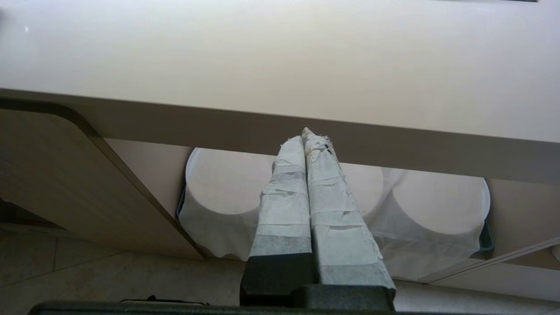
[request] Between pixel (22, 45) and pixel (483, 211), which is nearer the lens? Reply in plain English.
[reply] Going with pixel (22, 45).
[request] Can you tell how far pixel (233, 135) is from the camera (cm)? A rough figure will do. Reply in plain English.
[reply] That's 34 cm.
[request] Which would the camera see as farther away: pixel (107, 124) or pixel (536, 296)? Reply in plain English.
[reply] My answer is pixel (536, 296).
